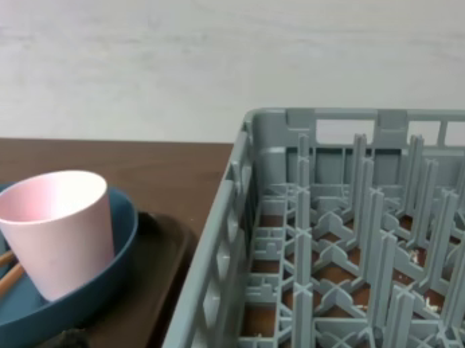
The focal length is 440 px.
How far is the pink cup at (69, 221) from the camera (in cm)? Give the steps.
Real size ≈ 6.9 cm
Edge pixels: (16, 254), (107, 200)
Size in pixels = √((107 - 16)² + (254 - 200)²) = 106 px
Distance from the camera = focal length × real size / size in pixels = 440 × 6.9 / 106 = 28.6 cm
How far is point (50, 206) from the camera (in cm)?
33.1
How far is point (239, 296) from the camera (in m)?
0.316
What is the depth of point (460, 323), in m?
0.301
